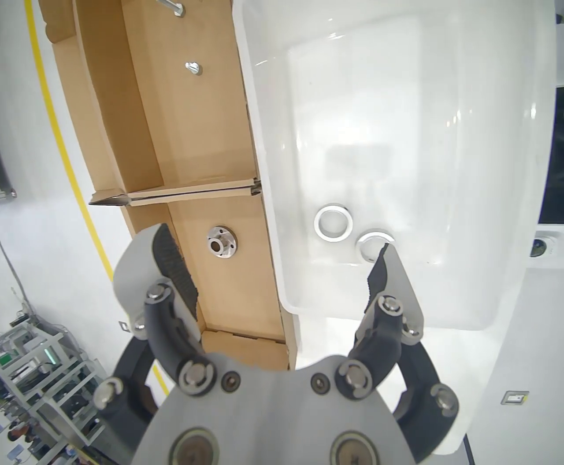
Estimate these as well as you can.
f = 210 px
I'm wondering how far the point at [118, 325] is from the point at [223, 71].
[a] 2585 mm
[b] 767 mm
[c] 1408 mm
[a]
Which one's nearer, the point at [110, 249] or the point at [366, 171]?
[a] the point at [110, 249]
[b] the point at [366, 171]
[b]
Check which of the flanged hub at [222, 241] and the point at [118, 325] is farther from the camera.
[a] the flanged hub at [222, 241]
[b] the point at [118, 325]
[b]
Hey, which is nearer the camera, the cardboard box at [145, 131] or the white tray at [397, 131]?
[a] the white tray
[b] the cardboard box
[a]
At what distance from the camera does the point at [223, 71] appear?
[a] 259 mm
[b] 512 mm
[c] 131 mm
[a]
Determine the distance from the flanged hub at [222, 241] to the white tray at [397, 131].
[a] 272 mm
[b] 132 mm
[c] 31 mm
[d] 65 mm
[a]
